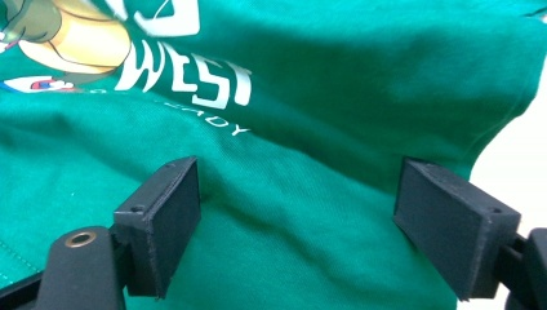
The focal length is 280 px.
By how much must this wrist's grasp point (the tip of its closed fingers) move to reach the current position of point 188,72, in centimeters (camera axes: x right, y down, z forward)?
(-4.5, -4.4, 0.8)

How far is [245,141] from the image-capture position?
110mm

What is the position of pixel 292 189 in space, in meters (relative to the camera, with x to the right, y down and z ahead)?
(0.007, 0.012, 0.100)

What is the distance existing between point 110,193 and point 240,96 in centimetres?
6.4

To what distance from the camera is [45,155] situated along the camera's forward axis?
0.407ft

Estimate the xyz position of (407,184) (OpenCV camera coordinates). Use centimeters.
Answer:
(4.3, 0.9, 9.0)

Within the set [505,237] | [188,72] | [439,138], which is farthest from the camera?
[188,72]

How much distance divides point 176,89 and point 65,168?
59mm

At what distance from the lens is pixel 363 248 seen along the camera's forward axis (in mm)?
94

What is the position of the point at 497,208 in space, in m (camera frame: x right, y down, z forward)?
(0.052, 0.012, 0.064)

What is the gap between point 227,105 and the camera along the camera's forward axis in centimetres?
11.5

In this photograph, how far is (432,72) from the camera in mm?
76

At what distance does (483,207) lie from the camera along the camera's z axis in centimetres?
6.5

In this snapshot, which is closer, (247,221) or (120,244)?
(120,244)

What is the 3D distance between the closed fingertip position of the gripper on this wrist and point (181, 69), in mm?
68

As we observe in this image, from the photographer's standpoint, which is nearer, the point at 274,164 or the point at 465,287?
the point at 465,287

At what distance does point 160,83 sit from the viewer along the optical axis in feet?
0.415

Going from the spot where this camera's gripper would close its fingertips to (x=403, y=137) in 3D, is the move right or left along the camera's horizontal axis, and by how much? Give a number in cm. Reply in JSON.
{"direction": "right", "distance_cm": 3.3}

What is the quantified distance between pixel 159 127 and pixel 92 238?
0.058 metres

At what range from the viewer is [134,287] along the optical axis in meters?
0.067

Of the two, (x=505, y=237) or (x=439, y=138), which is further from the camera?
(x=439, y=138)

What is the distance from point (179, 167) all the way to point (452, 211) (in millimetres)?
78

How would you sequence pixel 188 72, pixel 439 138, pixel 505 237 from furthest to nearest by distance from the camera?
pixel 188 72 → pixel 439 138 → pixel 505 237

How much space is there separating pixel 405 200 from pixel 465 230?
23mm

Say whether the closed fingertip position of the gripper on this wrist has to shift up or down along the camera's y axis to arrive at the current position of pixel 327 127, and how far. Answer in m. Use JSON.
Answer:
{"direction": "up", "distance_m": 0.018}

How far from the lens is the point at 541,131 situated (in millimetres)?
122
